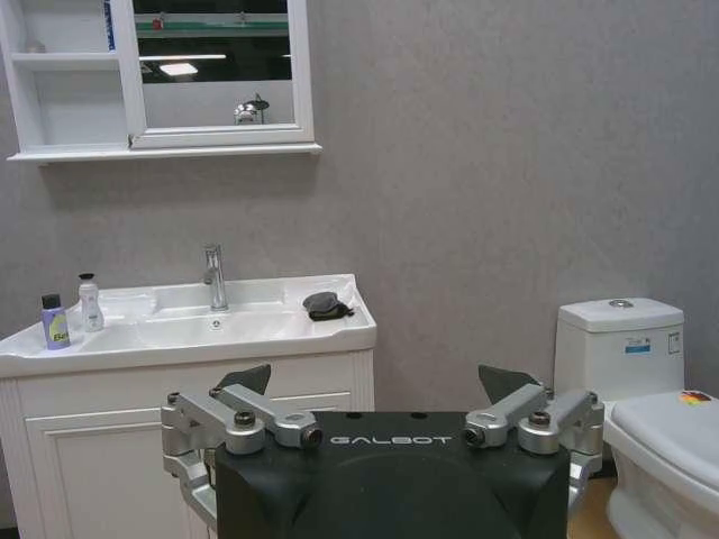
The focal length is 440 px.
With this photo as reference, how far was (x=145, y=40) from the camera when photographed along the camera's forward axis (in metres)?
1.111

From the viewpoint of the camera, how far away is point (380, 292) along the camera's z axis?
139.8 centimetres

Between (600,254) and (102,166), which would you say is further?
(600,254)

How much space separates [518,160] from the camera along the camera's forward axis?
1.370 m

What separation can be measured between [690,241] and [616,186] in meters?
0.341

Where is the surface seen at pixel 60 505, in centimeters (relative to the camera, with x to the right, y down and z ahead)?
(-62.2, 49.4, 92.4)

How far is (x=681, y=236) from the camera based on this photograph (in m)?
1.468

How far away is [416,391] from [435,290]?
350mm

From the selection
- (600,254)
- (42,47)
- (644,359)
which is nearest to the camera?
(42,47)

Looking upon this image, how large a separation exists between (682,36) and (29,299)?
2139 mm

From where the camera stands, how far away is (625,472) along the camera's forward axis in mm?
1269

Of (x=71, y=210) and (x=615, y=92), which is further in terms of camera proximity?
(x=615, y=92)

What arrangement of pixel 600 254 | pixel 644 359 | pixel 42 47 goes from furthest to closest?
pixel 600 254 > pixel 644 359 > pixel 42 47

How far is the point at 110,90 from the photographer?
1209 millimetres

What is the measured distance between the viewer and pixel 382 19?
125.4cm

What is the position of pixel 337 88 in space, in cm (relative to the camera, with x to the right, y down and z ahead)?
(-4.7, -53.9, 127.4)

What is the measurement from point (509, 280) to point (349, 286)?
0.533 metres

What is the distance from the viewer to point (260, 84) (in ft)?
3.857

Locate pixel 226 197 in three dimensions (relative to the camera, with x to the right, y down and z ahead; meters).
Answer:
(-0.376, -0.224, 1.294)

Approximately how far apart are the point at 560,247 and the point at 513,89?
20.60 inches

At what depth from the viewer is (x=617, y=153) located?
1399 mm

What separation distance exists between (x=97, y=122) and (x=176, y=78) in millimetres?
281
